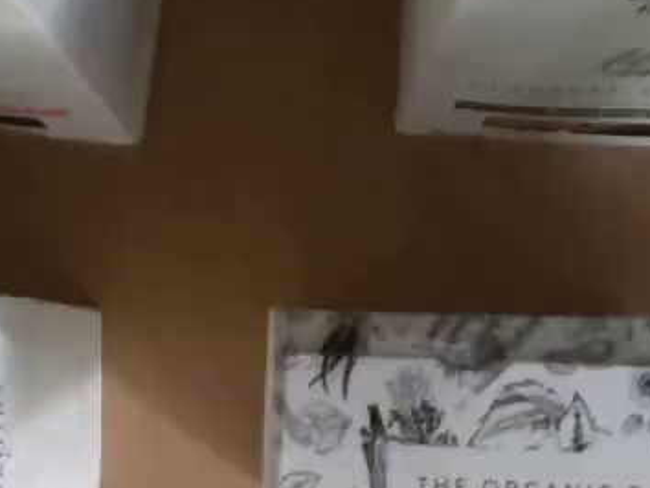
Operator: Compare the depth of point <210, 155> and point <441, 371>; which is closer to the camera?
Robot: Point <441, 371>.
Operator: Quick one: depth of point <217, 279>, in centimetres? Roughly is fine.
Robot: 39cm.
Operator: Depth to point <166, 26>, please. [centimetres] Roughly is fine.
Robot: 39cm.
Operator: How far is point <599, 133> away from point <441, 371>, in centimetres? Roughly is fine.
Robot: 19cm.
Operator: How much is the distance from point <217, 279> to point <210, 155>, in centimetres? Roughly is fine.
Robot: 4cm.
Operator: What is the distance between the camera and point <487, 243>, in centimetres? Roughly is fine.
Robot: 39cm.
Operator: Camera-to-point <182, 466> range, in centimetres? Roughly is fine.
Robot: 39cm.
